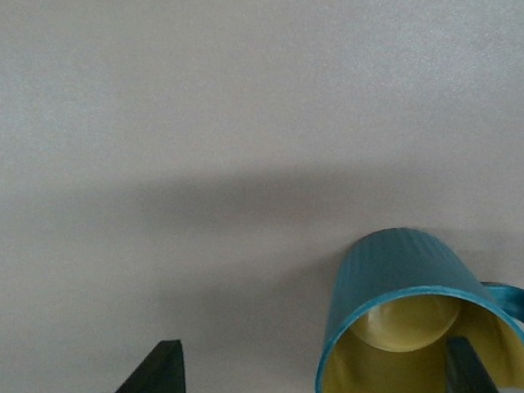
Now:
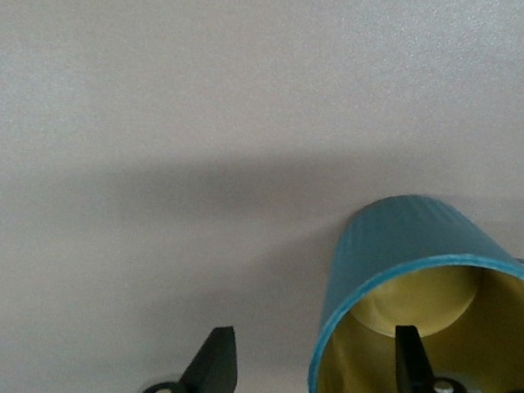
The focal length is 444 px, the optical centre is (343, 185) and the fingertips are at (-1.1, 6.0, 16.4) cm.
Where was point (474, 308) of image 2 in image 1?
[456, 325]
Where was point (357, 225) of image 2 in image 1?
[355, 254]
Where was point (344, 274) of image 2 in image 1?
[344, 294]
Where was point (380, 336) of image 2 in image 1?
[376, 349]
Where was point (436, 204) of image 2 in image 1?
[422, 238]
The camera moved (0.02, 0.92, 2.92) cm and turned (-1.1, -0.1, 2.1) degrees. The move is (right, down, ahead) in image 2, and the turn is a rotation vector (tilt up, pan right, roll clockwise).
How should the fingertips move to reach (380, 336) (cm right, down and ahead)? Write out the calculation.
Match in image 1: (376, 349)
Lens distortion: small
Without the rotation = (376, 349) rotated by (1.1, 0.1, -2.1) degrees = (382, 338)
Disparity in x = 382 − 380 = 2 px, too small to triangulate
Estimated depth ≈ 21.3 cm
Right of the camera = (x − centre x) × depth / focal length = (380 − 343) × 21.3 / 444 = 1.8 cm
Down from the camera = (y − centre y) × depth / focal length = (336 − 185) × 21.3 / 444 = 7.2 cm
Offset = (right, down, depth) − fingertips = (1.8, 7.2, 21.3) − (-1.1, 6.0, 16.4) = (2.9, 1.2, 4.9) cm
Would closing now pinch that exact spot? no
